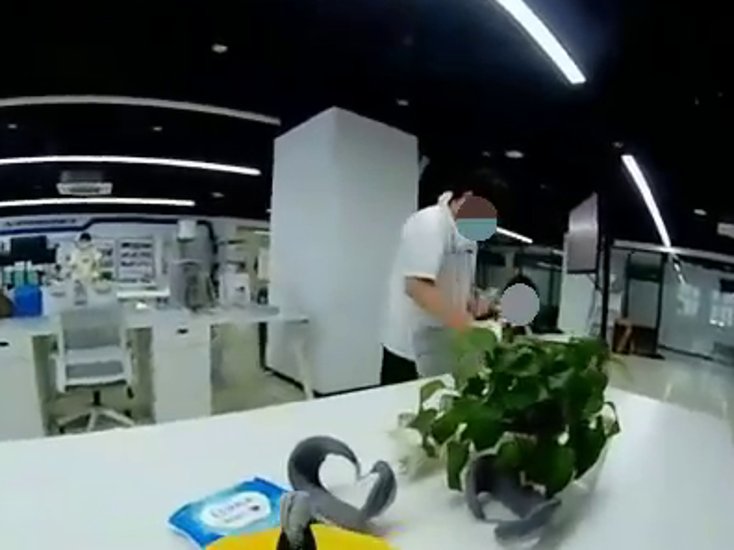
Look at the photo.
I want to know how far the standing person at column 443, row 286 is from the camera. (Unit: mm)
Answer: 1611 millimetres.
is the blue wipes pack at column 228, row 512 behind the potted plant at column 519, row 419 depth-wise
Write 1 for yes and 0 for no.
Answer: 0
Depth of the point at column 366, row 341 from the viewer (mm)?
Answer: 3338 millimetres.
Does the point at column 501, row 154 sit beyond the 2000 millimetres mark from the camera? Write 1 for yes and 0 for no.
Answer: 1
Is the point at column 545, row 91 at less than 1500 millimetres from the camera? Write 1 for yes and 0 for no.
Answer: 0
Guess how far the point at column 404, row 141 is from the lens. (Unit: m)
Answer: 3.815 metres.
